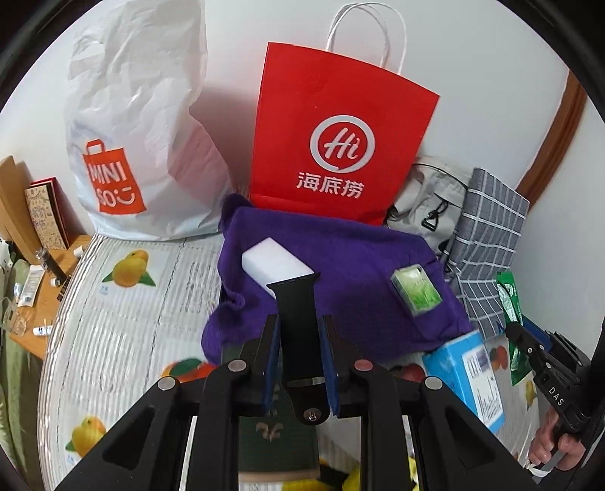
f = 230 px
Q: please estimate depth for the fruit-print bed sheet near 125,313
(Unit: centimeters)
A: around 22.6 cm
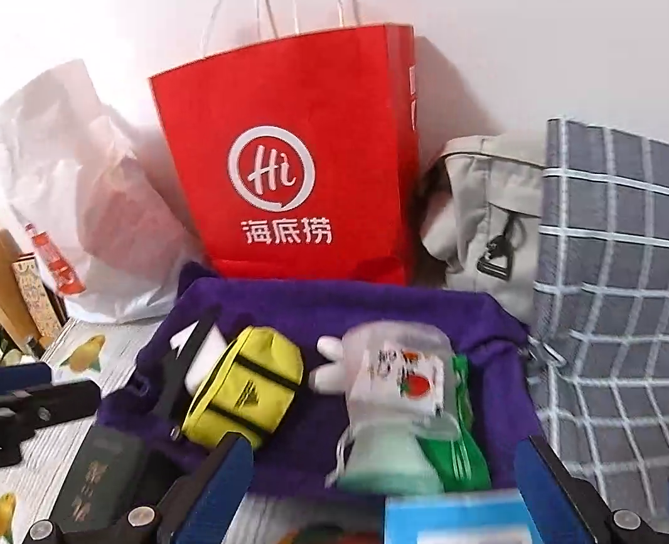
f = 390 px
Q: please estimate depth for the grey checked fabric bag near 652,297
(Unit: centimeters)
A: around 23.4 cm
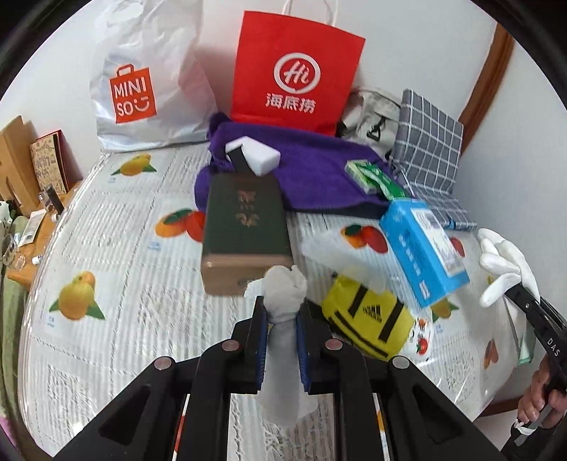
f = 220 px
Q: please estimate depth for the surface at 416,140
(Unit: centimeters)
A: around 38.6 cm
